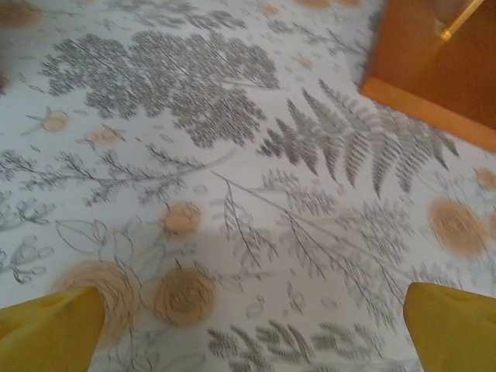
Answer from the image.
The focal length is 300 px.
(1) Compute the x-y correction (tool frame, no approach) needed to point the gripper at the orange wooden block @ (x=442, y=70).
Solution: Needs 157 mm to the right and 54 mm up to point at the orange wooden block @ (x=442, y=70).
(2) What's the distance from my viewpoint to the orange wooden block @ (x=442, y=70)?
Solution: It's about 244 mm away.
